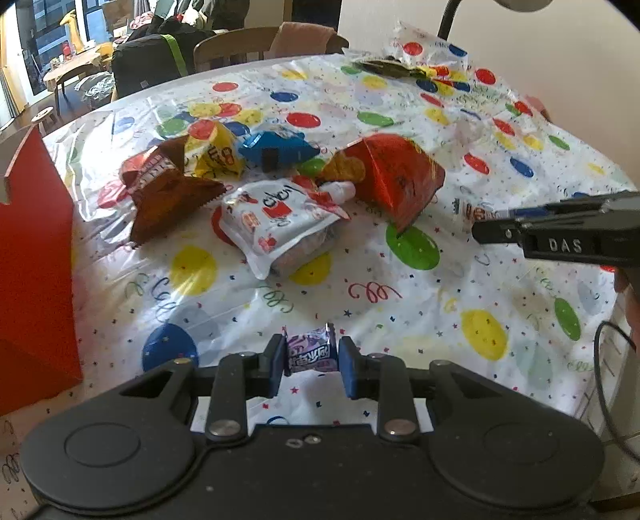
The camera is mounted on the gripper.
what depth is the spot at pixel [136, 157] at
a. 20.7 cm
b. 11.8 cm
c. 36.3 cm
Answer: a
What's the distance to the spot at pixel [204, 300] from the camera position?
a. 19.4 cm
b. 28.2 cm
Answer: a
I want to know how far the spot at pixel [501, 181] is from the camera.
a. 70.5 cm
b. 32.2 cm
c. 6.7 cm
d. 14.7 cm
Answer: b
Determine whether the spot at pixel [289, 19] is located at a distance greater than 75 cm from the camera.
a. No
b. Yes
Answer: b
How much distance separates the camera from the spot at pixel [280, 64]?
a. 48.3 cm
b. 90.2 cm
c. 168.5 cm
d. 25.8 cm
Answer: a
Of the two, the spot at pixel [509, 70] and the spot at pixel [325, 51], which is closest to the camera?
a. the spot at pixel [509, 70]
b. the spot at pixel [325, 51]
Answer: a
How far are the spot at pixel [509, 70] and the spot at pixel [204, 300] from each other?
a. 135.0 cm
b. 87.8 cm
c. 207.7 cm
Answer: b
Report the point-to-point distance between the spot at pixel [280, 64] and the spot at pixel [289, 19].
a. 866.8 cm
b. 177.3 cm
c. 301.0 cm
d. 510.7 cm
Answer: b
